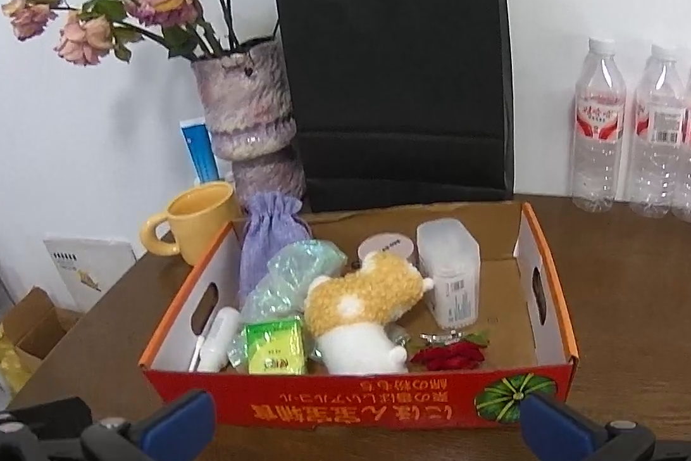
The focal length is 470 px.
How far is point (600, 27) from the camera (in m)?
0.461
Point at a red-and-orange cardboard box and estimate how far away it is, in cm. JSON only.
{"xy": [522, 307], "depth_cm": 44.1}
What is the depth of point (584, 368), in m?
0.371
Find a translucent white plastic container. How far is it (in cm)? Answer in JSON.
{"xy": [448, 250], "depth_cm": 39.5}
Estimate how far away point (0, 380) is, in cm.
125.9
